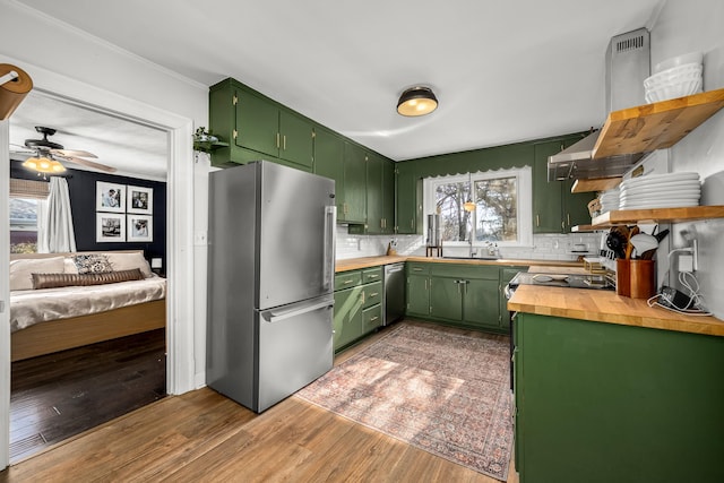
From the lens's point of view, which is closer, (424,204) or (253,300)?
(253,300)

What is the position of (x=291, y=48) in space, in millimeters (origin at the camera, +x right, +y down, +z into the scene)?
(-469, -1282, 1996)

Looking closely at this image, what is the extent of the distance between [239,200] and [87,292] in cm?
278

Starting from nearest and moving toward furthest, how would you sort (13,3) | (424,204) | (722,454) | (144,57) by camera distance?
(722,454) → (13,3) → (144,57) → (424,204)

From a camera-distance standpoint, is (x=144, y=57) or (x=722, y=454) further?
(x=144, y=57)

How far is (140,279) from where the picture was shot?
4.62 m

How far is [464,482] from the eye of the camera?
1486mm

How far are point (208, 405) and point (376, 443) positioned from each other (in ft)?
4.11

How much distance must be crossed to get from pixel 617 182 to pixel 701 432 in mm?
2143

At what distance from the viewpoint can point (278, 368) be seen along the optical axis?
7.21ft

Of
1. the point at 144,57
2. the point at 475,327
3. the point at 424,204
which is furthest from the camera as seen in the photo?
the point at 424,204

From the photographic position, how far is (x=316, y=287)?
2.52 m

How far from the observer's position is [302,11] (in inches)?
65.9

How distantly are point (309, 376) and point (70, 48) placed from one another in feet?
8.84

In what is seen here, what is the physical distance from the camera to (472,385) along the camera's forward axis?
244 centimetres

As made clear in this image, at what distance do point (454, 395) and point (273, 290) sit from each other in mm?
1576

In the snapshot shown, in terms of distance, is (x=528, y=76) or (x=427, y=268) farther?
(x=427, y=268)

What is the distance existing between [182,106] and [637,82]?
3.08m

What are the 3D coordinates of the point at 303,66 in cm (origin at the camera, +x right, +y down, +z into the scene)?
(-43, -128, 220)

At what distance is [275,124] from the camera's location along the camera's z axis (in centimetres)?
273

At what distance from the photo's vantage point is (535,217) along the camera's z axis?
12.5ft

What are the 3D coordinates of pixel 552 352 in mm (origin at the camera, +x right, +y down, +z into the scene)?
(812, 472, 1282)

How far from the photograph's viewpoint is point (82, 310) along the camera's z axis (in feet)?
10.9
